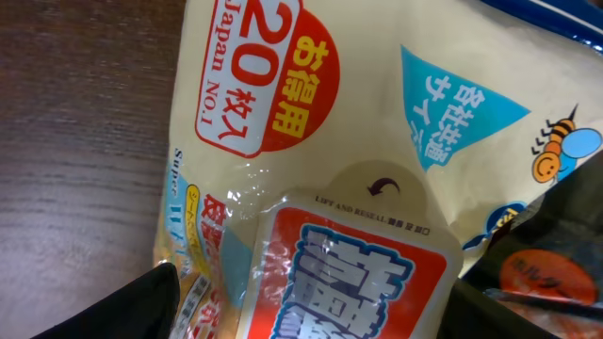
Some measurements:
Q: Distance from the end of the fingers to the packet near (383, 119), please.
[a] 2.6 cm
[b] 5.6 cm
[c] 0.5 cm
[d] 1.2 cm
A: [b]
